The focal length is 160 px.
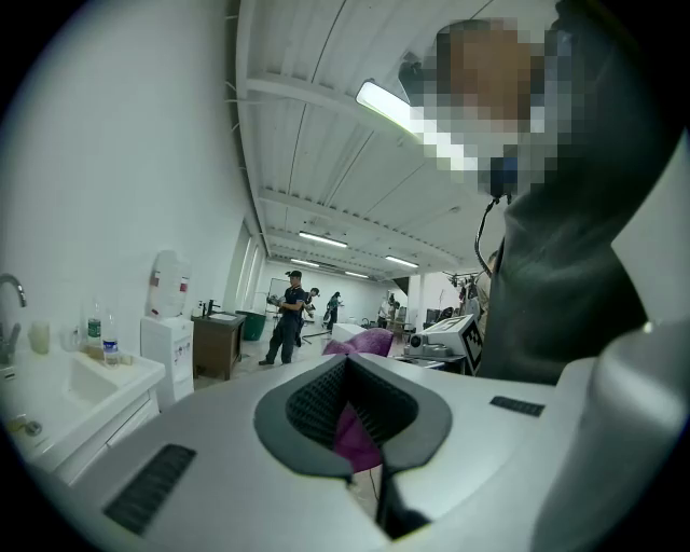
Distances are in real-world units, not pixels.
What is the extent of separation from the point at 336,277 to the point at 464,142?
427.5cm

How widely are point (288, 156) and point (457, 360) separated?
8.458ft

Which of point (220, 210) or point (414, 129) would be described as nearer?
point (414, 129)

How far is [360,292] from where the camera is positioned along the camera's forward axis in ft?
16.143

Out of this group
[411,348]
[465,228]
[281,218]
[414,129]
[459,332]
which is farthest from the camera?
[281,218]

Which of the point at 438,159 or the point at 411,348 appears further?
the point at 438,159

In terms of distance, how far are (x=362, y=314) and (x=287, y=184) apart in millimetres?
3898

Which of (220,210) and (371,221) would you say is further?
(371,221)

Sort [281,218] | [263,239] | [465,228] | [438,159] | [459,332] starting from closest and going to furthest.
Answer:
1. [459,332]
2. [438,159]
3. [465,228]
4. [281,218]
5. [263,239]

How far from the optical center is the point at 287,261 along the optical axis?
482.7cm

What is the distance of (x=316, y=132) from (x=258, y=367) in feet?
10.453

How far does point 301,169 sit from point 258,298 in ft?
12.837

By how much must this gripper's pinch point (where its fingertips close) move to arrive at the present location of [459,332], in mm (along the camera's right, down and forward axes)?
(131, 18, 62)

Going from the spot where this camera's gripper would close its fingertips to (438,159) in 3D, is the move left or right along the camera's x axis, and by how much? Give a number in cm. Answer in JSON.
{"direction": "right", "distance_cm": 97.2}

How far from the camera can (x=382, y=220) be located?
3.173m

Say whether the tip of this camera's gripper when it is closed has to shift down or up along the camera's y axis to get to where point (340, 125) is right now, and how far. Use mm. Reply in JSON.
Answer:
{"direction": "up", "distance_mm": 1639}

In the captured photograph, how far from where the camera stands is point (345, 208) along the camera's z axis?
2.961m

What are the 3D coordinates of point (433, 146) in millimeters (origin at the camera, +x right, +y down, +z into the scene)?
(753, -1119, 1093)

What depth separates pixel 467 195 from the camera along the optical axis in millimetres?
1947

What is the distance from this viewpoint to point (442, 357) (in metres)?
0.174

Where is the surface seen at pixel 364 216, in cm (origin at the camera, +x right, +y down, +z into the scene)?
(35.9, -117.6, 313.3)

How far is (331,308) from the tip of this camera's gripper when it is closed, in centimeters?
469.2

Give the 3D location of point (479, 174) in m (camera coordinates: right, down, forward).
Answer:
(1.588, -1.214, 1.449)

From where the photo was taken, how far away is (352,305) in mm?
4835

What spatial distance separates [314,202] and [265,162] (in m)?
1.112

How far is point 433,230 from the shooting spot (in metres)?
3.150

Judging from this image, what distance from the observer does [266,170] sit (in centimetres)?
213.2
